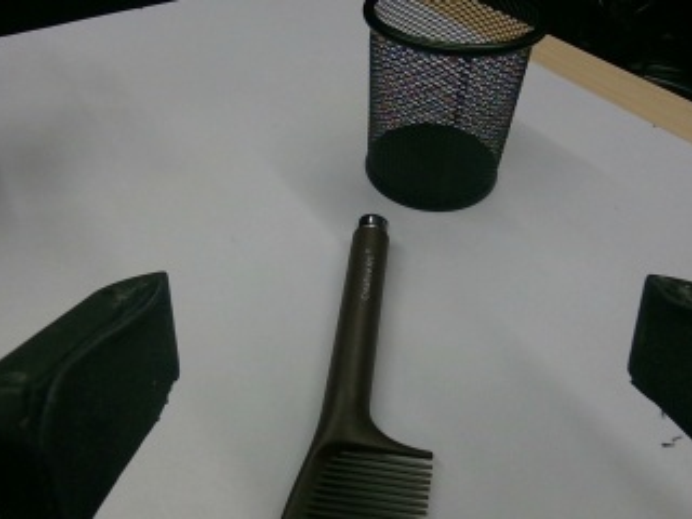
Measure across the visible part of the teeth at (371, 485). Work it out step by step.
True size ~ 4.0 cm
Endpoints: (316, 485), (429, 485)
Apparent size = 429 - 316 = 113 px
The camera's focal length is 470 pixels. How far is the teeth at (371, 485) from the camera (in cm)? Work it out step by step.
Distance from the camera = focal length * true size / apparent size = 470 * 4.0 / 113 = 16.6 cm
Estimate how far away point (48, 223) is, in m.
0.266
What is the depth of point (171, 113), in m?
0.342
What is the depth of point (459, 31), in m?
0.234
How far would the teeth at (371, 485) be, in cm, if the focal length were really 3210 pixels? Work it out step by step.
Distance from the camera = focal length * true size / apparent size = 3210 * 4.0 / 113 = 113.6 cm
